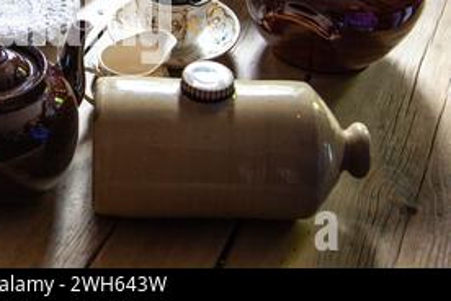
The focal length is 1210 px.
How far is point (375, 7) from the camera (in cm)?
139.1
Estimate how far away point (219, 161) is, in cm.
123.9
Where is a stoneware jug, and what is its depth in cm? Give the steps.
Pixel: (218, 146)
Edge pixels: (93, 143), (368, 152)
Size in the image = √((368 − 93)² + (152 − 143)²) = 275 px
True size ≈ 28.4 cm
Depth = focal length × true size ÷ size in the image = 1210 × 28.4 ÷ 275 = 125.0 cm
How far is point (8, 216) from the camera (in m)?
1.298
